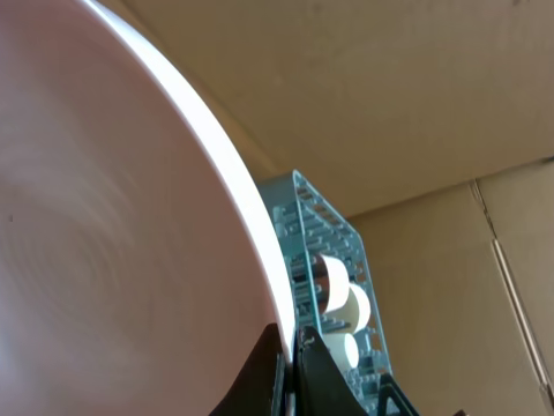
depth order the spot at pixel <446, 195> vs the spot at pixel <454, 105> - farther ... The spot at pixel <446, 195>
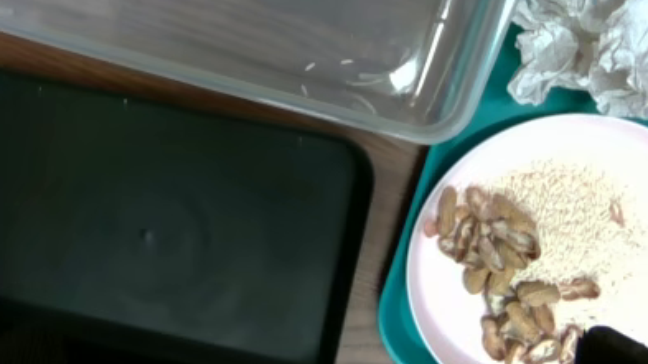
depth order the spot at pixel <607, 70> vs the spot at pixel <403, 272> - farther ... The spot at pixel <403, 272>
